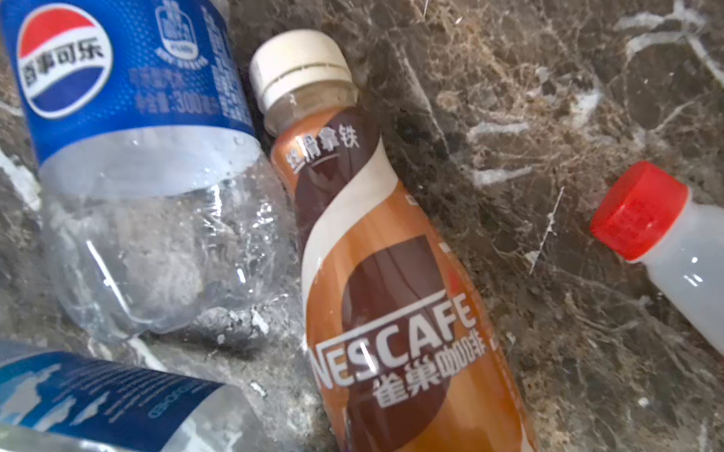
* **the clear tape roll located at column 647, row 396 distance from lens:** Not in this picture.
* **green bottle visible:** No.
